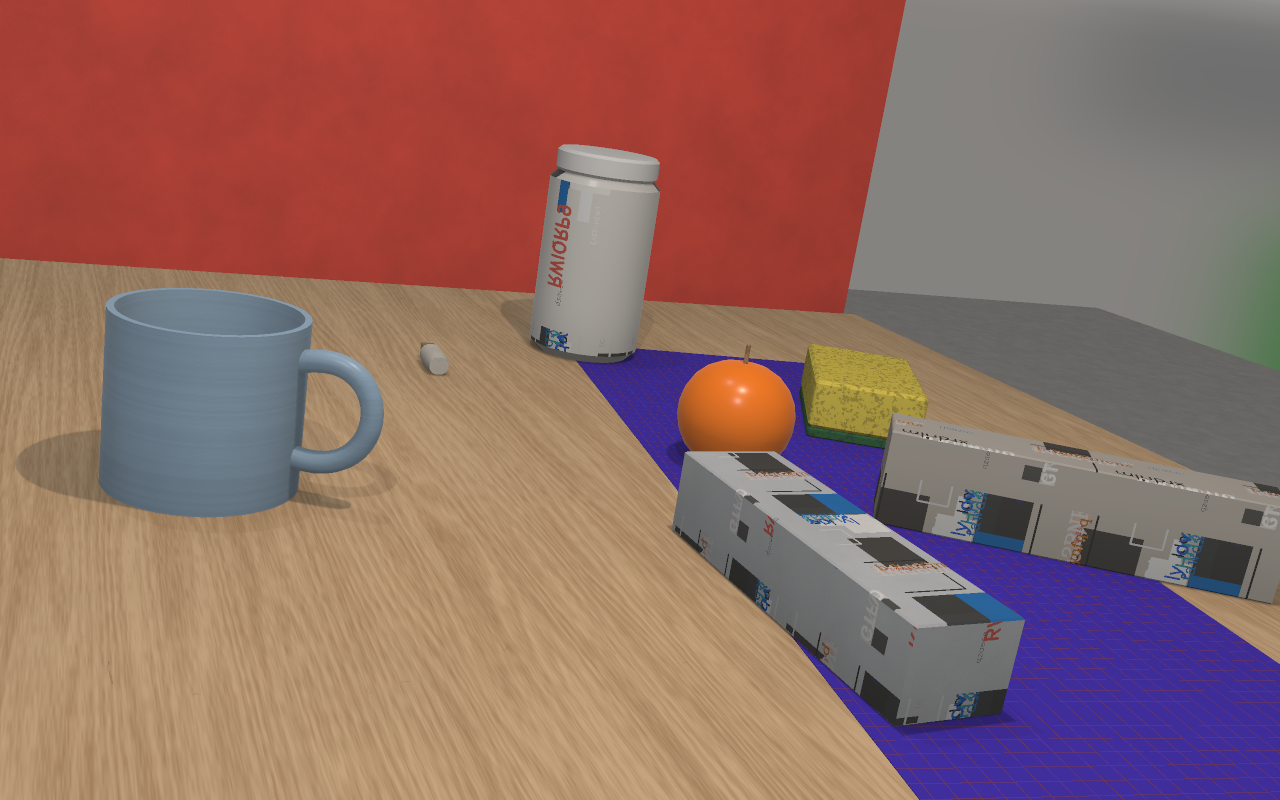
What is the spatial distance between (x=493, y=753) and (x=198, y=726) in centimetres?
8.7

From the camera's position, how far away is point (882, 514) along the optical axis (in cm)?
64.3

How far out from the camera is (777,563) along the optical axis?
1.679ft

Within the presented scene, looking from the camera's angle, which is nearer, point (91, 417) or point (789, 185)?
point (91, 417)

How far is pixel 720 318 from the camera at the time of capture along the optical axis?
1.083 metres

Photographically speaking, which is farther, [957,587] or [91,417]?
[91,417]

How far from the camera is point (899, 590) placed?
46.1 cm

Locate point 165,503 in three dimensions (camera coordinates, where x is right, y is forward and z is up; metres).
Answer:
(-0.193, 0.523, -0.042)

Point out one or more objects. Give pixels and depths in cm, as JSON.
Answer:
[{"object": "box", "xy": [849, 588], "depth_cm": 46.8}, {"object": "jar", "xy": [595, 253], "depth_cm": 84.4}]

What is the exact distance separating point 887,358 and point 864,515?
34.0cm

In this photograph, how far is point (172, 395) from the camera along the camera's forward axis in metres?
0.510

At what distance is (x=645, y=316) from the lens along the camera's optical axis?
1044 millimetres

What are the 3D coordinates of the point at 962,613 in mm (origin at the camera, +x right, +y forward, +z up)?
(113, 450, -75)

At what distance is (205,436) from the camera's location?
1.696ft

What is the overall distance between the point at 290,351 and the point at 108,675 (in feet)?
0.558

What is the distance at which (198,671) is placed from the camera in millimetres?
410

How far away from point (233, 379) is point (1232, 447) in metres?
4.189

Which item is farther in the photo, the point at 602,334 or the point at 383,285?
the point at 383,285
